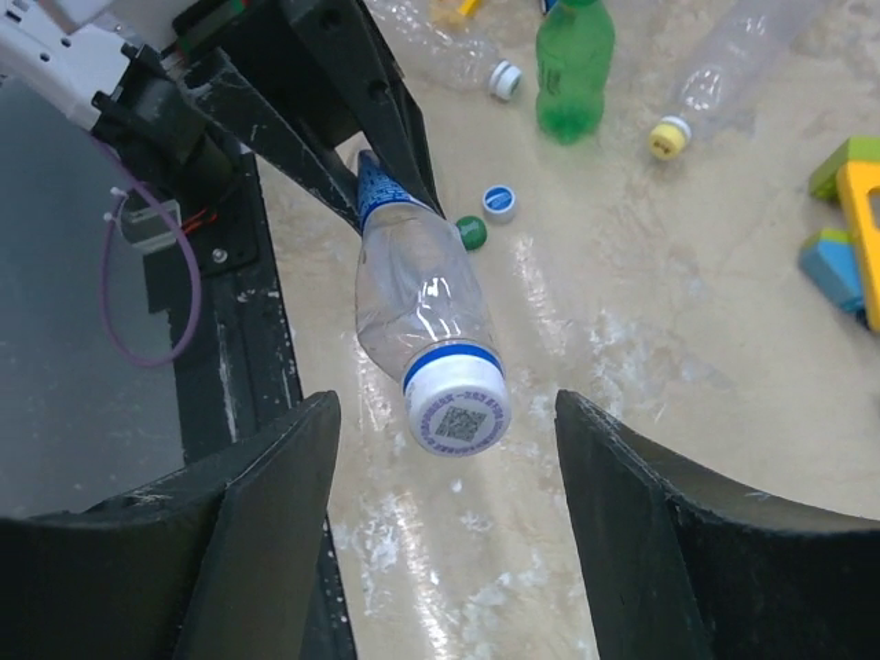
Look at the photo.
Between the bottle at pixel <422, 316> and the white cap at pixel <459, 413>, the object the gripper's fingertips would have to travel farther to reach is the bottle.
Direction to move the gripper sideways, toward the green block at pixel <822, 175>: right.
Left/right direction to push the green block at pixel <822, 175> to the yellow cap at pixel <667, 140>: left.
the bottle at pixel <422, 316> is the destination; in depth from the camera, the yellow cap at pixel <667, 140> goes closer
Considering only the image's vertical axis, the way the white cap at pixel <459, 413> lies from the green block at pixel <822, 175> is down.
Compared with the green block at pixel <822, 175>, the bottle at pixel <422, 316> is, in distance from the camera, closer.
